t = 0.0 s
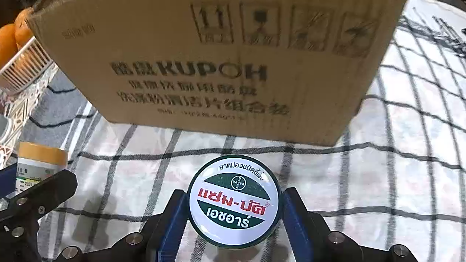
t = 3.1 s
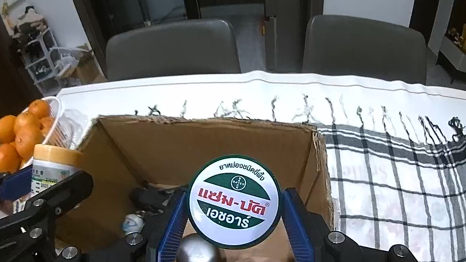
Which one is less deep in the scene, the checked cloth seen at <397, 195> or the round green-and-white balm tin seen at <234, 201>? The round green-and-white balm tin
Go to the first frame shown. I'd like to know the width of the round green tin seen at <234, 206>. 4.7 centimeters
